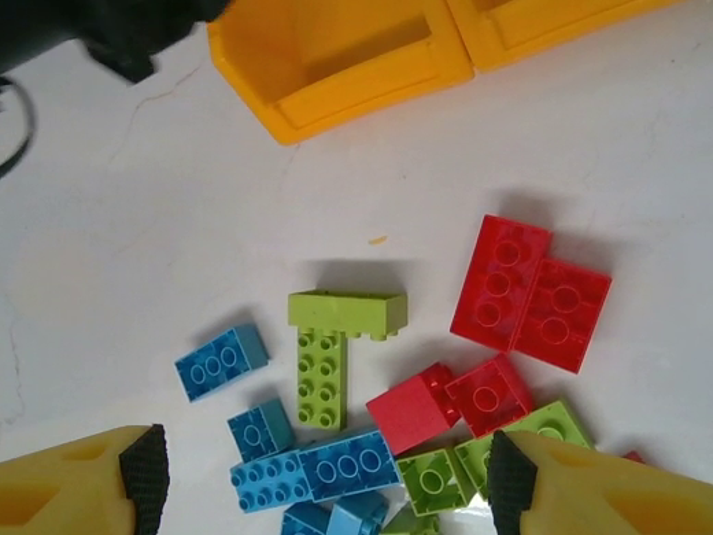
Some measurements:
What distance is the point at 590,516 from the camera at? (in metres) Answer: 0.065 m from the camera.
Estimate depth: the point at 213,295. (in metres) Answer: That's 0.389 m.
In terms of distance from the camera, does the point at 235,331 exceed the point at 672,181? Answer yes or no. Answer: yes
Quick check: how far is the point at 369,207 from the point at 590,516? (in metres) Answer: 0.273 m or so.
